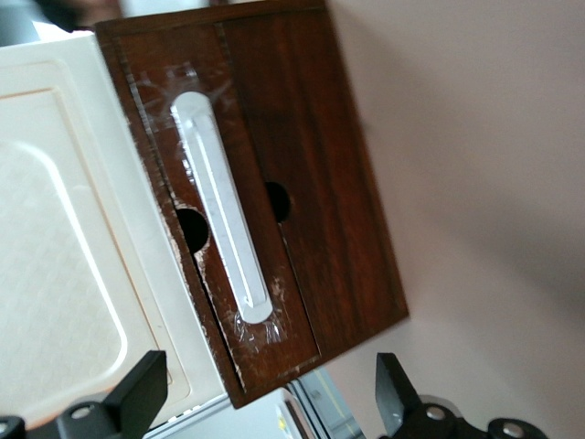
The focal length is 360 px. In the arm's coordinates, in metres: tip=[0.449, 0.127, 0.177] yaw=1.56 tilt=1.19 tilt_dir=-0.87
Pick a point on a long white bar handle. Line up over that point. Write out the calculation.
Long white bar handle: at (192, 110)
Where the gripper would land: (538, 203)
Offset right in the image ≈ -0.203 m
Offset up in the image ≈ 0.009 m
Image right, in the arm's axes = (cos(yaw), sin(yaw)) = (cos(1.56), sin(1.56)) = (0.011, 1.000)
Image up, in the arm's axes = (-sin(yaw), cos(yaw)) = (-1.000, 0.011)
Move = offset right · image right + offset up · image up = -0.203 · (0.011, 1.000) + 0.009 · (-1.000, 0.011) = (-0.011, -0.203) m
Goal = tip + move = (0.449, 0.127) + (-0.011, -0.203) = (0.438, -0.076) m
Length of the move = √((-0.011)² + (-0.203)²) = 0.203 m
Already lined up (within 0.02 m)? 0.203 ≥ 0.02, so no
